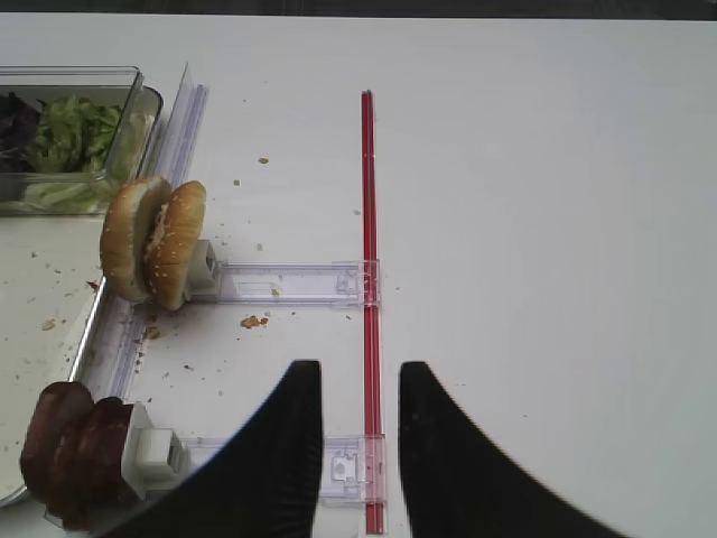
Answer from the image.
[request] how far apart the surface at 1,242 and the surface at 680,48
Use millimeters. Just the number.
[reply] 687
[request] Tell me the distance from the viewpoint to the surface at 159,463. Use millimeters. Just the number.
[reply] 290
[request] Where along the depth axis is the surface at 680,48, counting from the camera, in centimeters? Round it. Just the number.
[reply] 61
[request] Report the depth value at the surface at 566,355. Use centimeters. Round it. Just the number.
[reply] 38
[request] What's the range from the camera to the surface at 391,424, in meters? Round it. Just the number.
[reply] 0.34
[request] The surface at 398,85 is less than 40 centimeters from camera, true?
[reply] no
